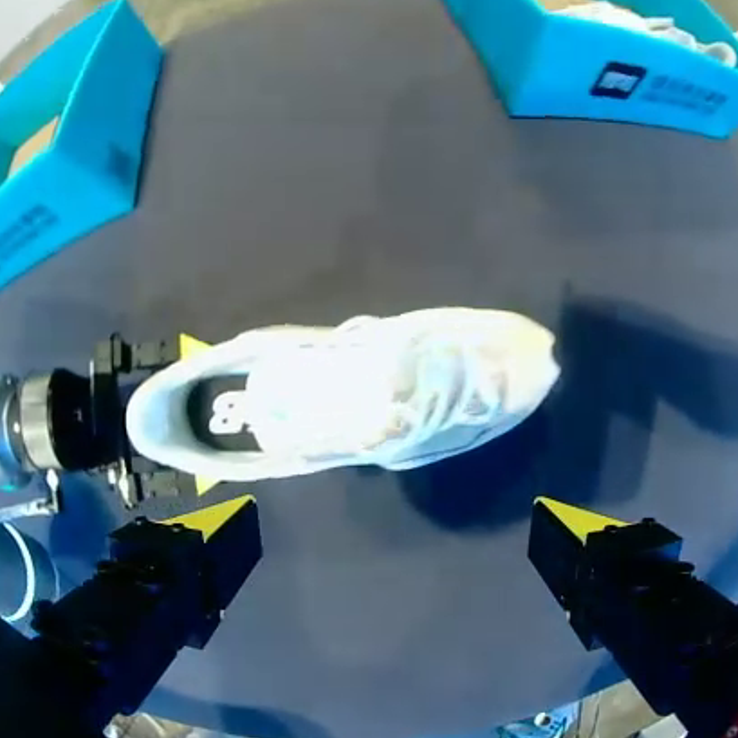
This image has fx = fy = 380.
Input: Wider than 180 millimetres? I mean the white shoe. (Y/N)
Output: N.
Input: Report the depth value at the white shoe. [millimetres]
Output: 205
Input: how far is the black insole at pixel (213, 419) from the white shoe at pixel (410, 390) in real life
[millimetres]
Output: 153
